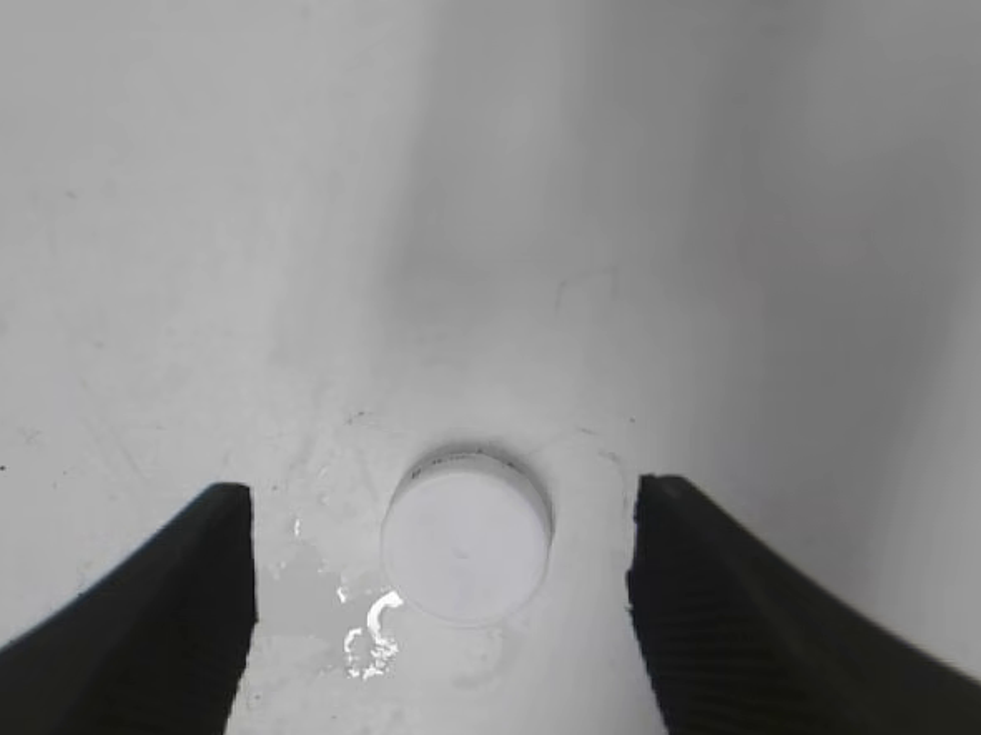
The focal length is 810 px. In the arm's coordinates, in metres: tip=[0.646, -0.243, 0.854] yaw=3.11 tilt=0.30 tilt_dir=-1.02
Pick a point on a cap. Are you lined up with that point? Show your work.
Cap: pixel (466, 542)
Going straight down, the gripper lands at: (489, 424)
Error right in the picture ≈ -0.003 m
Error up in the picture ≈ -0.023 m
Picture right, in the arm's axes = (cos(yaw), sin(yaw)) = (cos(3.11), sin(3.11)) = (-1.000, 0.032)
Picture up, in the arm's axes = (-sin(yaw), cos(yaw)) = (-0.032, -1.000)
Move = error right · picture right + error up · picture up = -0.003 · (-1.000, 0.032) + (-0.023) · (-0.032, -1.000) = (0.004, 0.023) m
Target = tip + move = (0.646, -0.243) + (0.004, 0.023) = (0.650, -0.220) m
Distance to move = √(0.004² + 0.023²) = 0.023 m
Lined up (within 0.02 m)? 0.023 ≥ 0.02, so no
